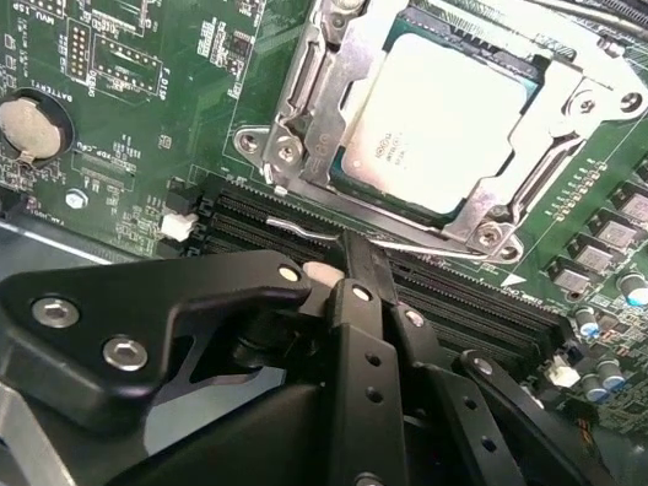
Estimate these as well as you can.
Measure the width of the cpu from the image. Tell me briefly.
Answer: roughly 1.7 inches
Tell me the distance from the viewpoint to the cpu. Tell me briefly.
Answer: 5.3 inches or so.
